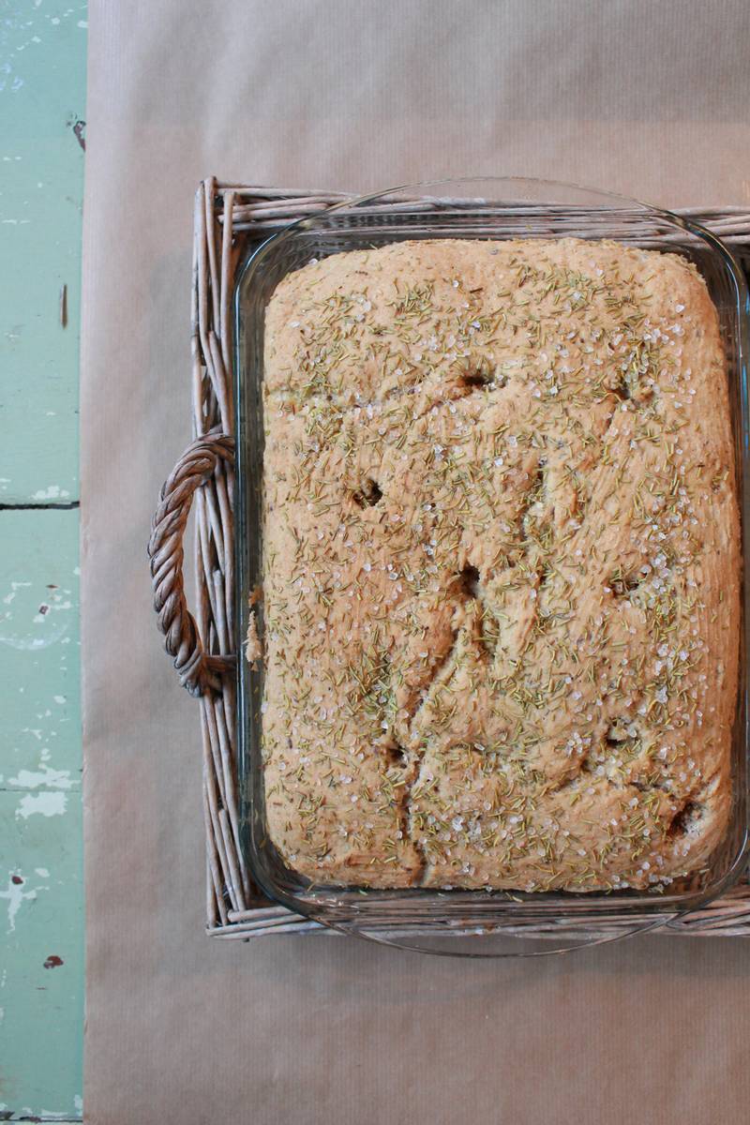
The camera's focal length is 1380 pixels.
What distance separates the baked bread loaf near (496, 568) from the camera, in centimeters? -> 63.0 cm
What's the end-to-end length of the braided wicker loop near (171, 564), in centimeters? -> 11.9 cm
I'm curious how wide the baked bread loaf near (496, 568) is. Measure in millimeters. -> 214 mm
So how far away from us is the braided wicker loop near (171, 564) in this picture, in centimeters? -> 66.4 cm
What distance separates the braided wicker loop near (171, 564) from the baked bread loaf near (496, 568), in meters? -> 0.157 m
